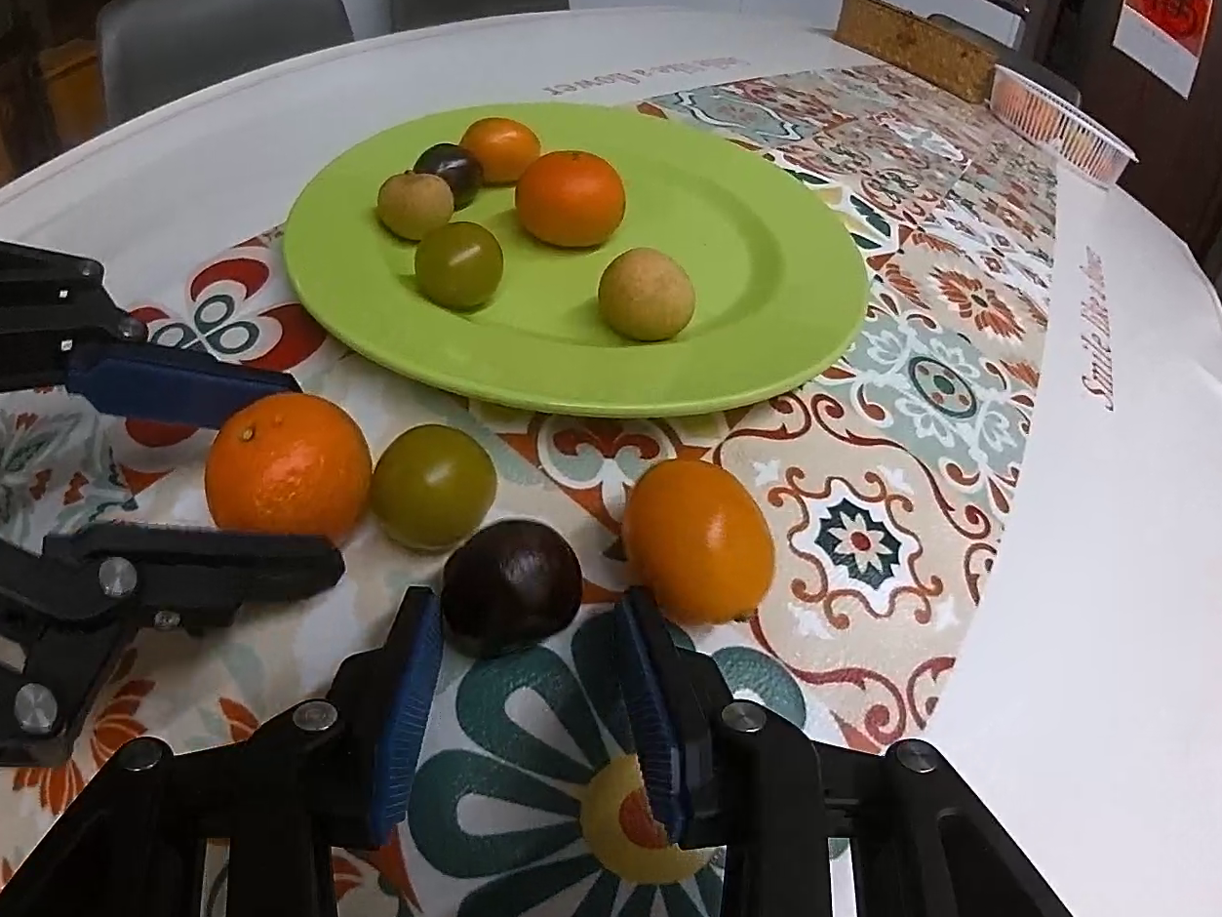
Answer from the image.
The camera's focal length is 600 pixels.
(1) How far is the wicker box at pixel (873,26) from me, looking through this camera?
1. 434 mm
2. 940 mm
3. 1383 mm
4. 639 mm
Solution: 4.
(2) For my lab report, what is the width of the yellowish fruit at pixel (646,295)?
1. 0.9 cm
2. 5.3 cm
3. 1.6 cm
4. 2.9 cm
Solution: 4.
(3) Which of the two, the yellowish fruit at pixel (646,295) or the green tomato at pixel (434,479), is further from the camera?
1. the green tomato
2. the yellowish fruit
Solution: 2.
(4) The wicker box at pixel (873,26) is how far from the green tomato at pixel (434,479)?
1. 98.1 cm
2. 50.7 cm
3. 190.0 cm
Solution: 1.
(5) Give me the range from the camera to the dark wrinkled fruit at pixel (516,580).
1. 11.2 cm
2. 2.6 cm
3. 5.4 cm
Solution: 1.
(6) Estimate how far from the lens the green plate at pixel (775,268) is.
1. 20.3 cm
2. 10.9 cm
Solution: 1.
